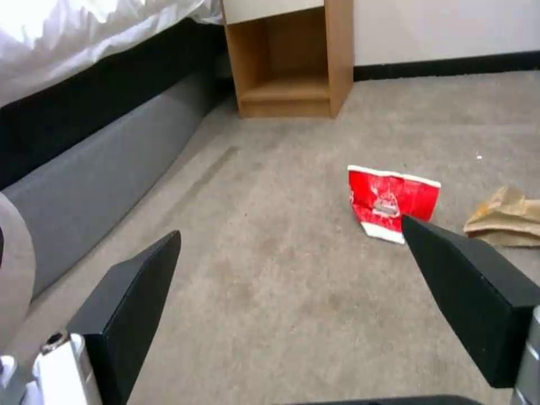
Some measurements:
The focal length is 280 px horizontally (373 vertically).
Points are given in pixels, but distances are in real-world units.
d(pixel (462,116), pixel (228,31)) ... 788 millimeters
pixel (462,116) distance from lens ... 792 millimeters
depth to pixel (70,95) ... 633 millimeters
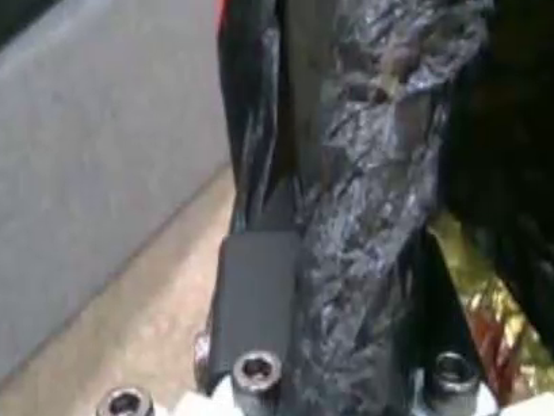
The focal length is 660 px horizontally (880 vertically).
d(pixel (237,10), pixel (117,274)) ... 405 millimeters
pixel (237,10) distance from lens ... 149 millimeters
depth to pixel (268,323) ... 111 millimeters
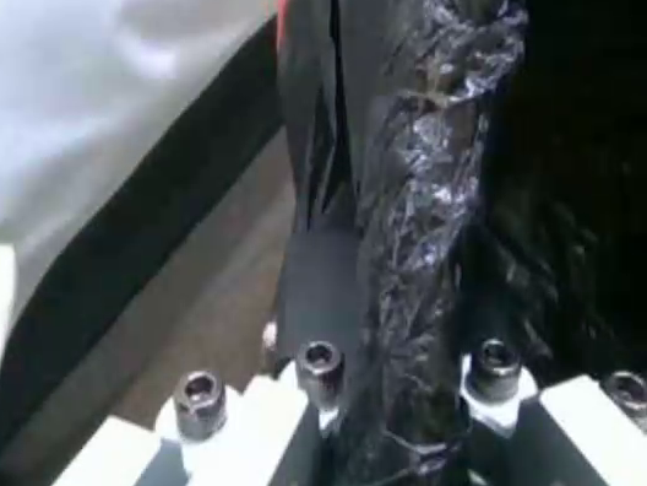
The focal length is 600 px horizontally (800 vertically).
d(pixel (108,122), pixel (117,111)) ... 4 millimeters
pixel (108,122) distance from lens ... 193 millimeters
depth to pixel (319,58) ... 143 millimeters
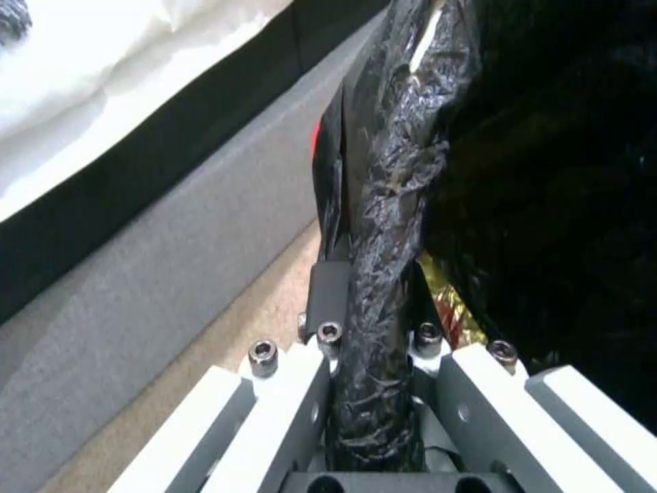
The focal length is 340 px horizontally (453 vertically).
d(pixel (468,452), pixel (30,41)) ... 296 millimeters
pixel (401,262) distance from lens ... 91 millimeters
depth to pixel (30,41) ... 213 millimeters
